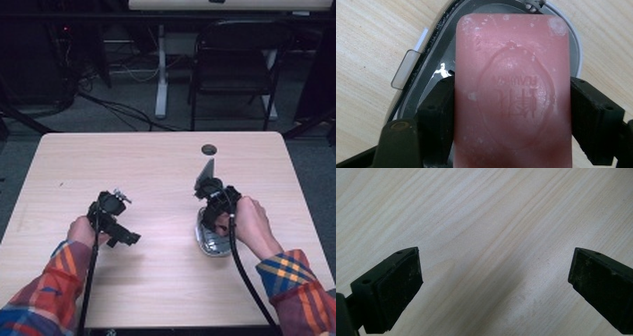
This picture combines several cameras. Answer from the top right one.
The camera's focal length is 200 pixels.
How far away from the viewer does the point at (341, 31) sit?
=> Approximately 14.1 centimeters
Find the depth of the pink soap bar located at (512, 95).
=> Approximately 7.7 centimeters
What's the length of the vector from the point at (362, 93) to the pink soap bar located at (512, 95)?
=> Approximately 13.1 centimeters
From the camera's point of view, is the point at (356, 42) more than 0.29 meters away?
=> No
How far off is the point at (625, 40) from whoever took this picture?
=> Approximately 16.2 centimeters
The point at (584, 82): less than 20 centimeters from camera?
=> Yes
